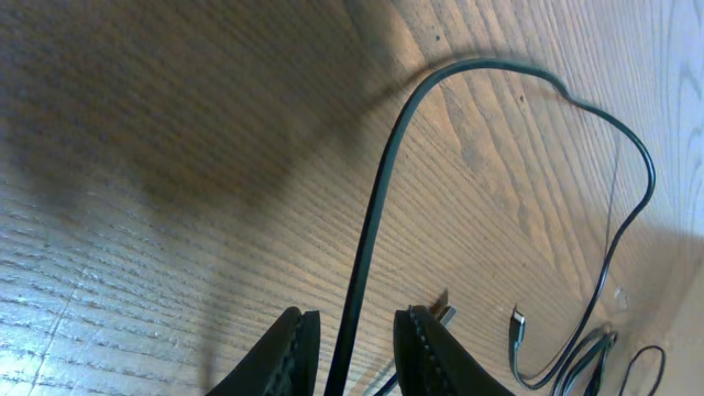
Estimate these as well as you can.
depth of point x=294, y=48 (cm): 11.5
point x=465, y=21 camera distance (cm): 15.7
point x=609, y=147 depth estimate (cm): 29.6
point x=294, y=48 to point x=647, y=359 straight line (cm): 94.3
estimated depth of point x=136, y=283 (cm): 10.7
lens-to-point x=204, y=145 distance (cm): 10.7
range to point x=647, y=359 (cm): 72.1
